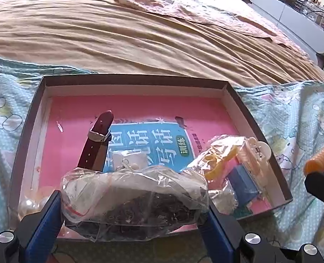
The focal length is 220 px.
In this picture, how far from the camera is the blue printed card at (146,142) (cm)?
27.3 centimeters

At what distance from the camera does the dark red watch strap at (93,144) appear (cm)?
17.9 centimeters

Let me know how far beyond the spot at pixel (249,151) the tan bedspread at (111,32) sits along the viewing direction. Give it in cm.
22.5 centimeters

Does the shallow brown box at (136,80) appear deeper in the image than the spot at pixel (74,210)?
Yep

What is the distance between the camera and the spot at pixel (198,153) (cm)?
28.1 centimeters

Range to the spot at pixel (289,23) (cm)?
144.9 centimeters

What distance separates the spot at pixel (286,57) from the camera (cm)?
62.7 centimeters

